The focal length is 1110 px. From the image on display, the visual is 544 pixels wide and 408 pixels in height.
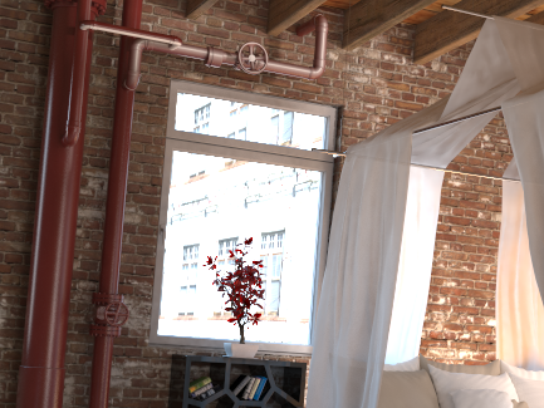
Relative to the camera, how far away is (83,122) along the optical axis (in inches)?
273

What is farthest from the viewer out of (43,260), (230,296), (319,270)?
(319,270)

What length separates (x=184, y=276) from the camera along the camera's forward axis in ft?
24.6

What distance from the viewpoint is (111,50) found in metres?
7.33

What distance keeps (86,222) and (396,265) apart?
236 cm

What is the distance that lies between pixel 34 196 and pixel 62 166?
362mm

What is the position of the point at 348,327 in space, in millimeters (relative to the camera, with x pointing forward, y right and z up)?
(6068, 425, -680)

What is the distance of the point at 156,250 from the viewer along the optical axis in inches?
292

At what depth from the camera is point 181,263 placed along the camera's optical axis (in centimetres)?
748

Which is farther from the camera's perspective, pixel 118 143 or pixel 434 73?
pixel 434 73

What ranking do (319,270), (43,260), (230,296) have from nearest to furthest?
(43,260)
(230,296)
(319,270)

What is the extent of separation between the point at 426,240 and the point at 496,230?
189 centimetres

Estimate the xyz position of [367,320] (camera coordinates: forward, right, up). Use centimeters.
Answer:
(599, 52, -64)

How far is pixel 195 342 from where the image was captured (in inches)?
293

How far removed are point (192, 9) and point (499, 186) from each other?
2728 millimetres

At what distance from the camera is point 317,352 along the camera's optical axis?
629 cm

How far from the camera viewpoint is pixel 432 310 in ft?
26.6

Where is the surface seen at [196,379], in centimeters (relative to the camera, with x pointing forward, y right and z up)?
(719, -49, -115)

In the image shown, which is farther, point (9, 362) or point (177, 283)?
point (177, 283)

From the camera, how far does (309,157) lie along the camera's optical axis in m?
7.91

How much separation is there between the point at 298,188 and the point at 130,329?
1583 mm

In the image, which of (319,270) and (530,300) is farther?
(319,270)

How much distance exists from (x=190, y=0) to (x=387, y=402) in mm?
3069
